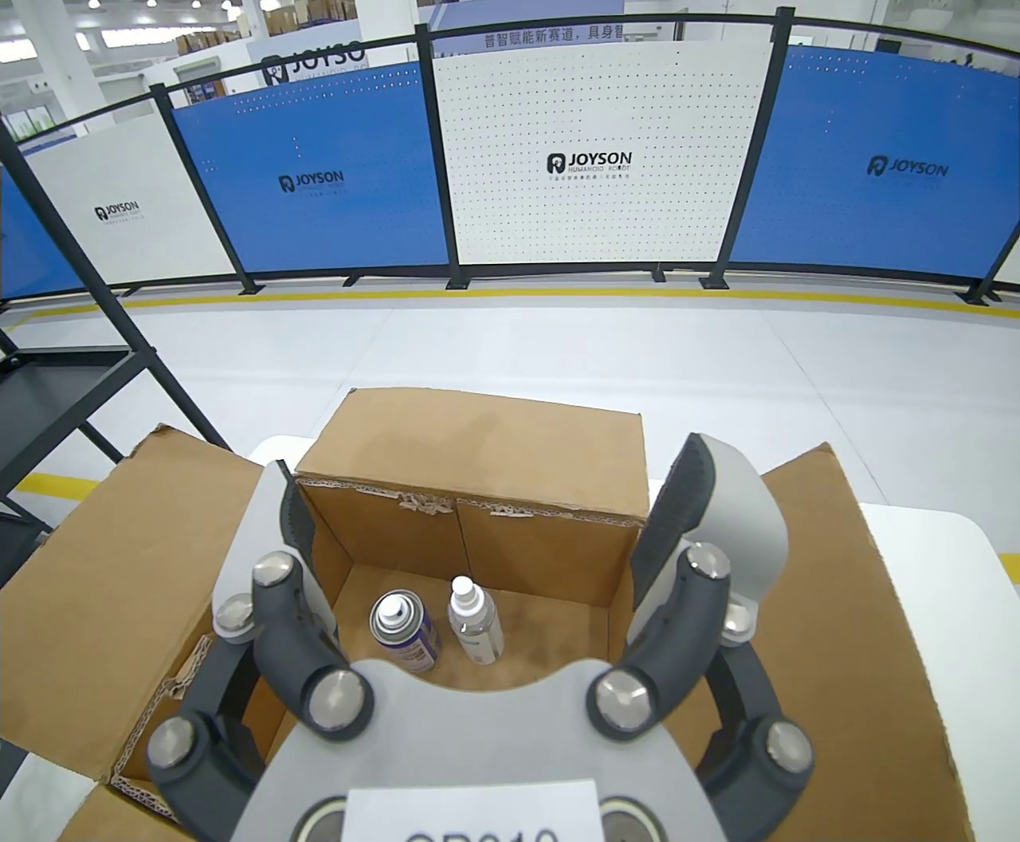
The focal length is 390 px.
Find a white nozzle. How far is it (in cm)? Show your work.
Pixel: (462, 588)
Opposite edges: (467, 576), (467, 615)
Apparent size = 615 − 576 = 39 px
Real size ≈ 2.9 cm
Distance from the camera = focal length × real size / apparent size = 390 × 2.9 / 39 = 29.0 cm
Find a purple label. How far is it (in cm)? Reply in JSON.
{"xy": [417, 651], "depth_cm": 32.1}
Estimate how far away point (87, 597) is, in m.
0.243
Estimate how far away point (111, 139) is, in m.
1.973
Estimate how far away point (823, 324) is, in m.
1.732
